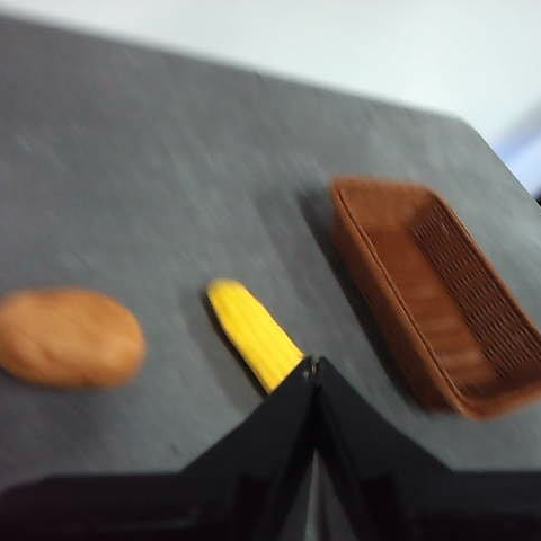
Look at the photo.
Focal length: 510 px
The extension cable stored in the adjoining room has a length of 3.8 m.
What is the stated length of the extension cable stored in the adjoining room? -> 3.8 m
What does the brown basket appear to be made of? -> Woven wicker or wicker-like plastic
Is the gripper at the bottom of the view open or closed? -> The gripper appears to be closed.
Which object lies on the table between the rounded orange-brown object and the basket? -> The elongated yellow object
How far are you from the potato near (61,336)? Measure from the fingertips. Reply in plain English. -> Straight-line range from the fingertips to the potato near (61,336): 228 millimeters.
